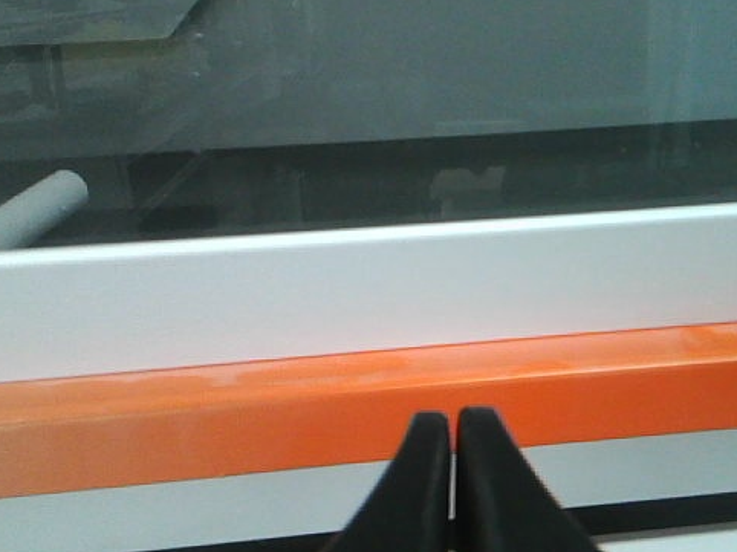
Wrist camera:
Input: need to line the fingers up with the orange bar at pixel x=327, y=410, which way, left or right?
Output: Left.
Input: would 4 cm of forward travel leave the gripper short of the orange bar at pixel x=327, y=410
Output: Yes.
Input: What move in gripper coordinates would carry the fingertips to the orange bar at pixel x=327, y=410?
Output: Left 3.3 cm; down 3.8 cm; forward 7.5 cm.
